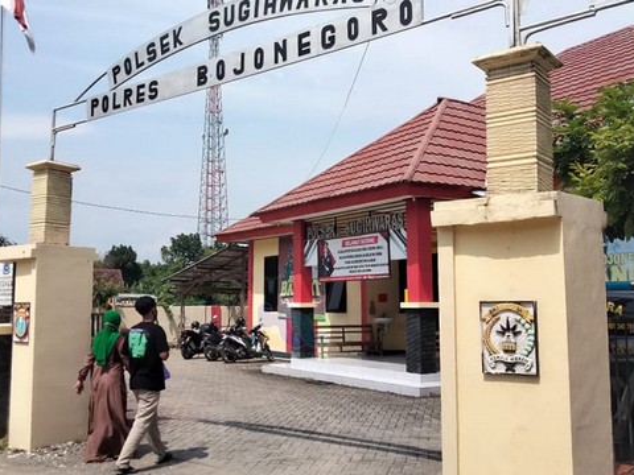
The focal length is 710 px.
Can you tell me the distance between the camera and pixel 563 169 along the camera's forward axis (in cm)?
784

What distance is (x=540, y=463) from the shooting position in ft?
14.2

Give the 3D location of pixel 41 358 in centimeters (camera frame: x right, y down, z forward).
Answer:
(-325, 143, 821)

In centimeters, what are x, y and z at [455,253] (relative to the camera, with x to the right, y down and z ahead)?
(92, 11, 477)

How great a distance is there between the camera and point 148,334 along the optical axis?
24.3 feet

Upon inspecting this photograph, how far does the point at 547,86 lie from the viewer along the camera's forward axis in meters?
4.96

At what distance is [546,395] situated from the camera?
4326mm

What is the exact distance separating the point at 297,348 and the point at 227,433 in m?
5.79

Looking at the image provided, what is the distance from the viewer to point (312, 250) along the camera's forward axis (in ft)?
46.5

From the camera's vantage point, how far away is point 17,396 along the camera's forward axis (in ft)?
27.3

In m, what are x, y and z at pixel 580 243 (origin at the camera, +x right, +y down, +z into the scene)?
(1.66, 0.04, 4.53)

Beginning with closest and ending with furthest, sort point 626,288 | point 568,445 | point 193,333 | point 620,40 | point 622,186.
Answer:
1. point 568,445
2. point 622,186
3. point 626,288
4. point 620,40
5. point 193,333

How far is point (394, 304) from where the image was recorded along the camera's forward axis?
17531 millimetres

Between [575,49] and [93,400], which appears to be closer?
[93,400]

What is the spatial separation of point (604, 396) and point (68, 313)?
6.25 metres

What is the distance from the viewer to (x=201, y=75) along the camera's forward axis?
7.96m

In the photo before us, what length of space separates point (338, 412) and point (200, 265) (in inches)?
471

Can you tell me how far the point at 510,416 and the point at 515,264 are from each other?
95 centimetres

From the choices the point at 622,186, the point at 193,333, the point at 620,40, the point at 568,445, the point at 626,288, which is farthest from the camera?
the point at 193,333

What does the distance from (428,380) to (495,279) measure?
7303 millimetres

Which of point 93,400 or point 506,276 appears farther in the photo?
point 93,400

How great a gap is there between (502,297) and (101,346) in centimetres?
500

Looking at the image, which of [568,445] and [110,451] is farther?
[110,451]
